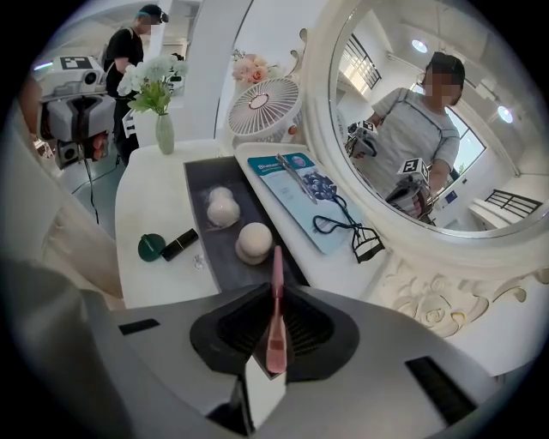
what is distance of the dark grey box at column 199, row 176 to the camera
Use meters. Estimated at 0.159 m.
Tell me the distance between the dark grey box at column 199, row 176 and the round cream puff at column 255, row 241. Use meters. I'd say 0.126 m.
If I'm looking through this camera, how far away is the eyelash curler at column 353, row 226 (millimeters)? Maybe 141 mm.
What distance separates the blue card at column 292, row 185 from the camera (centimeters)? Depth: 15.4 cm.
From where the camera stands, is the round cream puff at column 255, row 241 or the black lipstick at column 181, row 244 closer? It looks like the round cream puff is nearer.
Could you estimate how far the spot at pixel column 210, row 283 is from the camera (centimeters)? About 19.9 cm from the camera.
